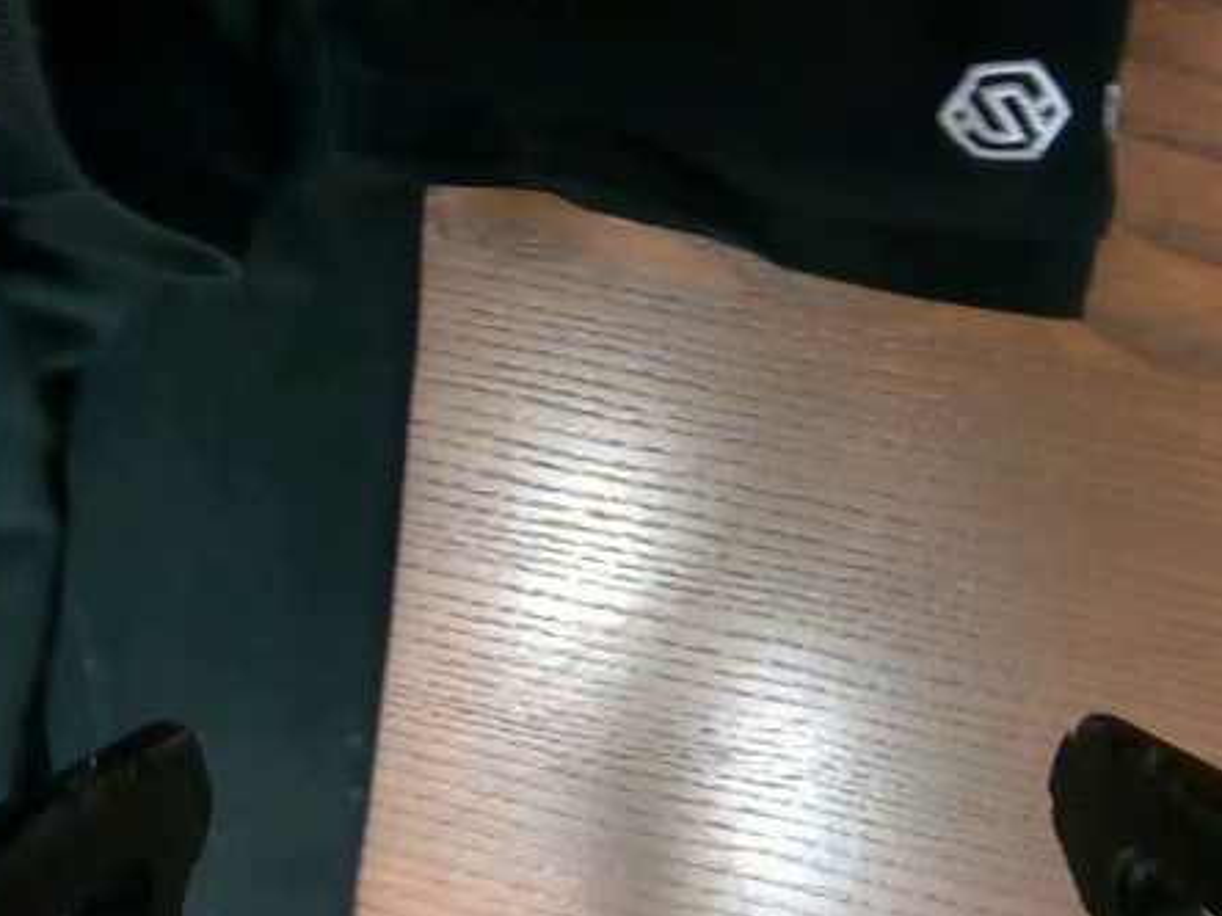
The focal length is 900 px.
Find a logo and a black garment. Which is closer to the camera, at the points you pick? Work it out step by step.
Logo: pixel (1002, 114), depth ≈ 14.8 cm
Black garment: pixel (70, 589), depth ≈ 19.1 cm
Comparison: 14.8 < 19.1
Closer to the camera: logo
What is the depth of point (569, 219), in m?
0.17
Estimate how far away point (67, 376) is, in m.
0.17
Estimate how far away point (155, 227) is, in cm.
12.3
